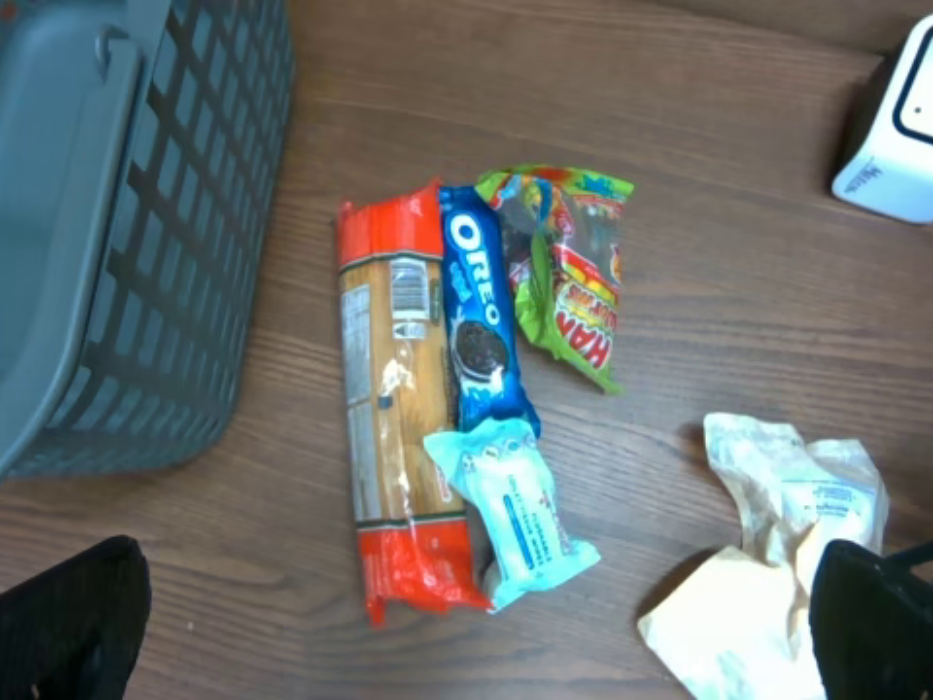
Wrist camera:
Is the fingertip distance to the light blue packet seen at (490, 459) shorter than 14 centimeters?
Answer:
No
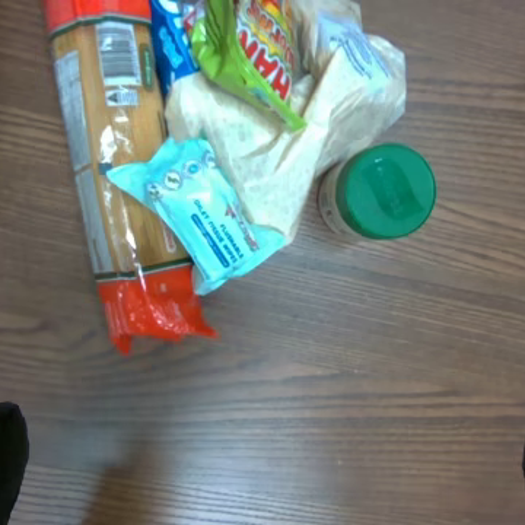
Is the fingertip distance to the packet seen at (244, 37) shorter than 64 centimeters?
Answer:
Yes
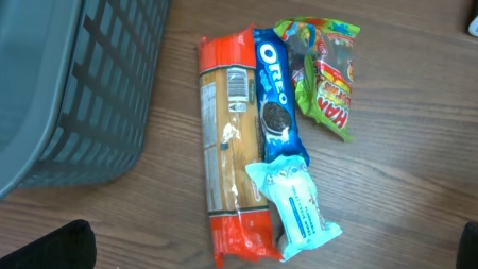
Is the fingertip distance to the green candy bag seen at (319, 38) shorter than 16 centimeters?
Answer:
No
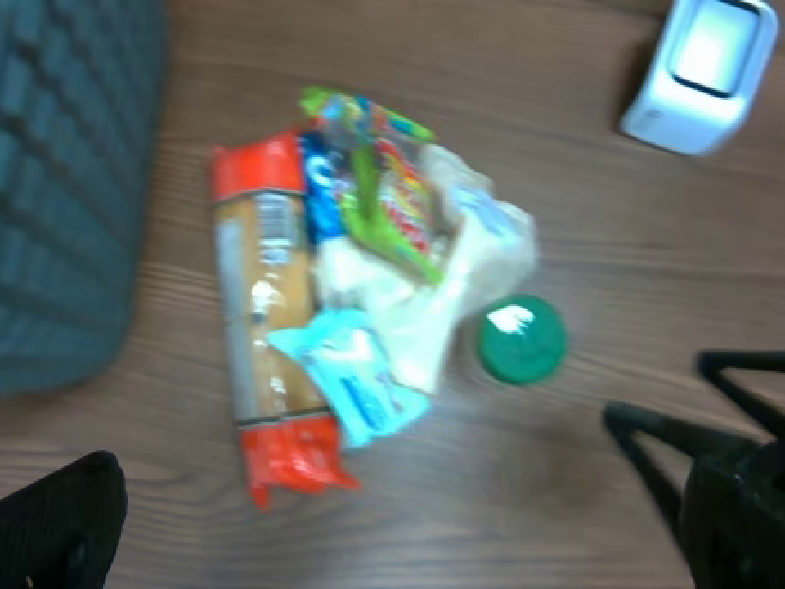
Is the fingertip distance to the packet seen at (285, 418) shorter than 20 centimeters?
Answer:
No
